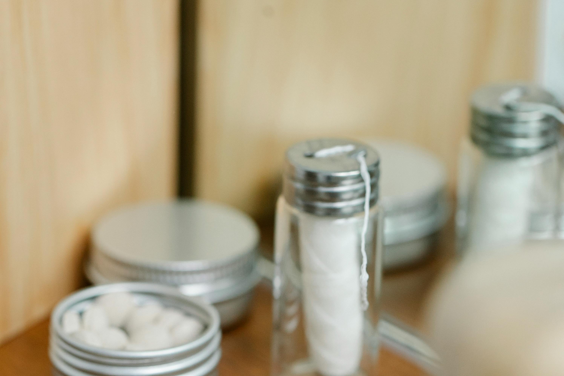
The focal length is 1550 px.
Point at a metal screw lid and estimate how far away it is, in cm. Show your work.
Pixel: (329, 176)
Edges: (283, 177), (378, 176)
Span in the image = √((378 - 283)² + (177 - 176)²) = 95 px
Physical span ≈ 2.0 cm
Depth = focal length · physical span / span in the image = 1550 · 2.0 / 95 = 32.6 cm
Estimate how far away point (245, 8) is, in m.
0.394
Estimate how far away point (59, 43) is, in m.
0.357
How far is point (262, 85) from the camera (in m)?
0.405
